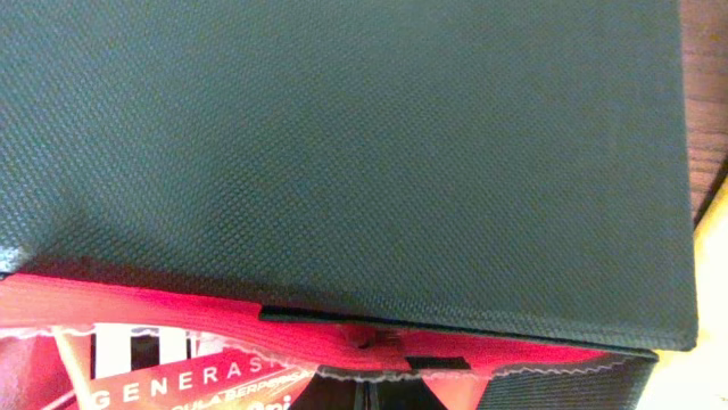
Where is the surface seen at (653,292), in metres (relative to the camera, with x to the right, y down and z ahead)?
(0.056, 0.017, 0.070)

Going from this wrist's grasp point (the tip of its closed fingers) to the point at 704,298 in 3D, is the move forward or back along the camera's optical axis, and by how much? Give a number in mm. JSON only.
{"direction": "forward", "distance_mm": 63}

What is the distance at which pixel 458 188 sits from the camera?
2.70 inches

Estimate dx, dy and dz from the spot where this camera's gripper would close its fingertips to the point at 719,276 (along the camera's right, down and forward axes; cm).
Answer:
(15.2, -0.4, 6.1)

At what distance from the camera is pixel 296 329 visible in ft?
0.224

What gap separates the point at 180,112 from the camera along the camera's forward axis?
64mm

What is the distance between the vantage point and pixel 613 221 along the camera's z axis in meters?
0.071

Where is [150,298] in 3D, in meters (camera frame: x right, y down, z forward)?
(-0.036, 0.017, 0.063)

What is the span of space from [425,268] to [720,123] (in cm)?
15.5

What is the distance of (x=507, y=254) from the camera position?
0.068 metres

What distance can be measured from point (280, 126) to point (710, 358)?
0.684 ft

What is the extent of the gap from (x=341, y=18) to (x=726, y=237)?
0.180 m

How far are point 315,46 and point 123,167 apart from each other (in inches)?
1.57

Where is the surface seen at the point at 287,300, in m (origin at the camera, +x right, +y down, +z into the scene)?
(-0.012, 0.016, 0.062)

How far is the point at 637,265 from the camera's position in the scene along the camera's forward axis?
0.070m

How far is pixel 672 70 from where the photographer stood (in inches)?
3.07

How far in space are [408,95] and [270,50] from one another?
2.7 cm

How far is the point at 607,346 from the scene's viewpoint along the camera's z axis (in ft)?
0.229

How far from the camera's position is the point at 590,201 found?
71 mm

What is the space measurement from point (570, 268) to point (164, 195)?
2.90 inches

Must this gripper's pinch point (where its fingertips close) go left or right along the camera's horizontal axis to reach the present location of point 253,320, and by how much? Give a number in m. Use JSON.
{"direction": "left", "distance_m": 0.019}

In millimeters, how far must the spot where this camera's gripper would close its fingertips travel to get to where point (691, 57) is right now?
155
